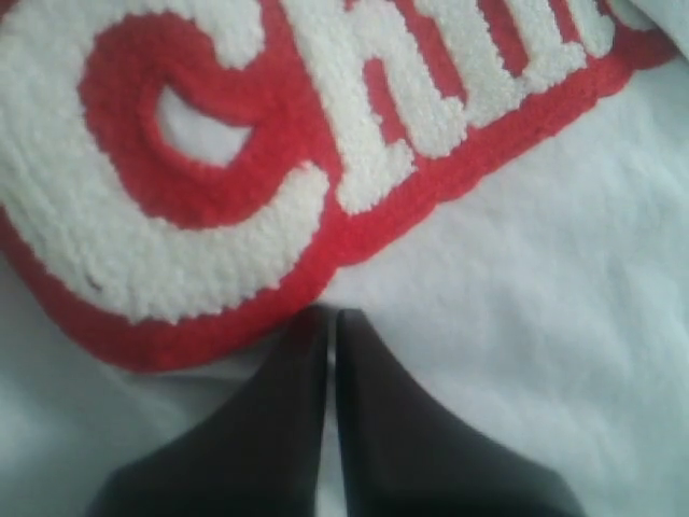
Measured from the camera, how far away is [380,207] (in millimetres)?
134

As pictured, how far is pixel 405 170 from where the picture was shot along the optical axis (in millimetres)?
138

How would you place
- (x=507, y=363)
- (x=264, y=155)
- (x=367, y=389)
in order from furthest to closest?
(x=507, y=363)
(x=264, y=155)
(x=367, y=389)

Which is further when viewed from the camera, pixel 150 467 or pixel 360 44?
pixel 360 44

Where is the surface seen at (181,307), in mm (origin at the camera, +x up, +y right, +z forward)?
(-14, -30, 100)

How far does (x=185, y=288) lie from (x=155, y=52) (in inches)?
1.72

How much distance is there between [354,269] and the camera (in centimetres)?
13.3

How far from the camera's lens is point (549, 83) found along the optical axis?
16.5 centimetres

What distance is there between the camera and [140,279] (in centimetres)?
9.6

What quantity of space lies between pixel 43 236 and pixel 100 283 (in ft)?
0.039

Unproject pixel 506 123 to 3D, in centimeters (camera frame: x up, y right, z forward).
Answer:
(3.3, 4.8, 15.7)

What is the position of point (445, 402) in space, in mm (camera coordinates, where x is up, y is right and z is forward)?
(-45, 27, 143)

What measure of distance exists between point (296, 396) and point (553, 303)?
10.9cm

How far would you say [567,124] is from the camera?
0.556 feet

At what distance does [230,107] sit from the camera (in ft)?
0.349

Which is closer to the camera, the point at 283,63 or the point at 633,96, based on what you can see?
the point at 283,63

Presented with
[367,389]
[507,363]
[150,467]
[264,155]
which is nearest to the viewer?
[150,467]

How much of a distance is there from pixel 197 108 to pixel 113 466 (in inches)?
2.81

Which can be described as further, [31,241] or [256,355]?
[256,355]

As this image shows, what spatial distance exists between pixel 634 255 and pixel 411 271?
0.297 feet

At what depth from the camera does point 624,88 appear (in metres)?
0.184

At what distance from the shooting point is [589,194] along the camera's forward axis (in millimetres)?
173

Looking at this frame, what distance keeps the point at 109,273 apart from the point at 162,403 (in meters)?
0.032
